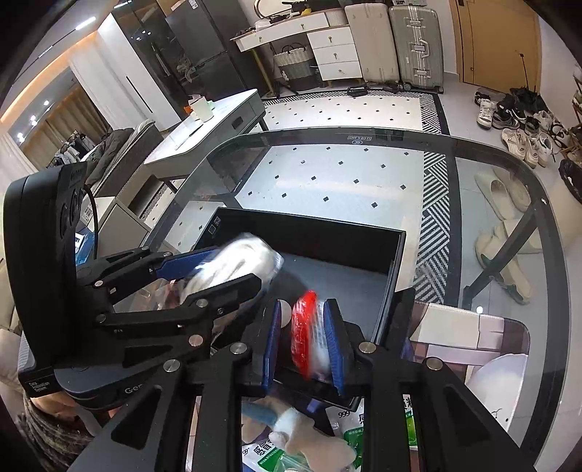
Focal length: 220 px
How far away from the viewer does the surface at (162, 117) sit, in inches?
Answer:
90.5 in
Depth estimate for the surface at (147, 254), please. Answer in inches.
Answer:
6.0 in
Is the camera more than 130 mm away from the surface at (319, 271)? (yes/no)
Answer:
Yes
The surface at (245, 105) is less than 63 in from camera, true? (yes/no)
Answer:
Yes
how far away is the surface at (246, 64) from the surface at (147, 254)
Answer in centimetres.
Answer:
225.3 cm
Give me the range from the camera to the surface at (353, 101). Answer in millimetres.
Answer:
1272 mm
